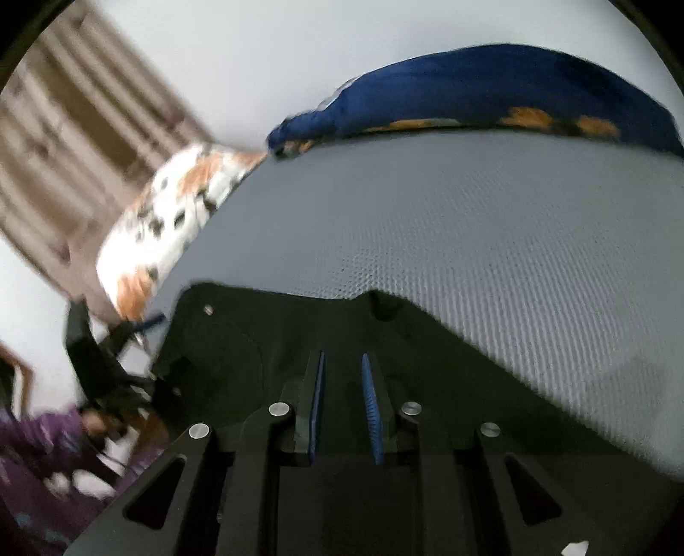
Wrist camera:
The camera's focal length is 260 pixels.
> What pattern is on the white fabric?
Orange and dark floral-like blotches.
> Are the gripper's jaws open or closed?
The gripper's jaws are open.
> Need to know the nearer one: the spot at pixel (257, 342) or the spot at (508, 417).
spot at (508, 417)
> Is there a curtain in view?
Yes, at the upper left.
